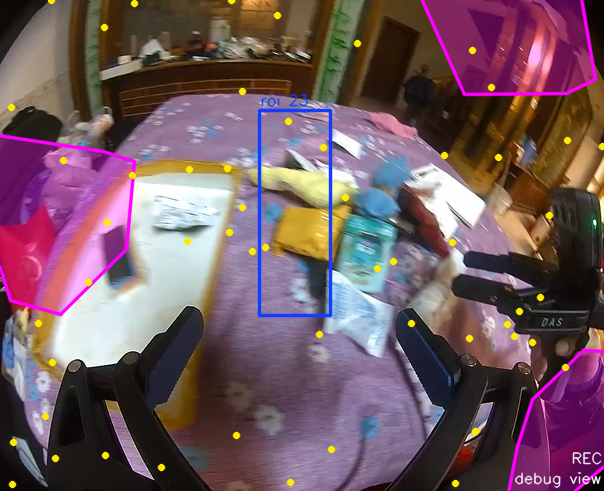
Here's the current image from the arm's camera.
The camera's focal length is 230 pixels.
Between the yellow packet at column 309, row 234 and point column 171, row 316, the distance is 16.0 cm.
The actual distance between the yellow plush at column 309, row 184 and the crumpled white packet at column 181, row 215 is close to 16.4 cm.
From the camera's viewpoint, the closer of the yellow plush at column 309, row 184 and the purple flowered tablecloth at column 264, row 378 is the purple flowered tablecloth.
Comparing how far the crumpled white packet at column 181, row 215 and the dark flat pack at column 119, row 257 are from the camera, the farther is the crumpled white packet.
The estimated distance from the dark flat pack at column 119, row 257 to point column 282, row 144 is 32.2 cm.
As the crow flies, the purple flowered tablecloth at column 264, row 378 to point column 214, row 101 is 68.1 cm.
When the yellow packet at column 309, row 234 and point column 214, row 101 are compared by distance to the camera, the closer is the yellow packet at column 309, row 234.
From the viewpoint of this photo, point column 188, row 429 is 12.7 cm away.
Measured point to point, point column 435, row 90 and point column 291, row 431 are 353.7 cm apart.
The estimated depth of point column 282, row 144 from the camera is 39.1 cm.
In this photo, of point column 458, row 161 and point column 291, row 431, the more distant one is point column 458, row 161.
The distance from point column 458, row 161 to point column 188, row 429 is 256.8 cm.
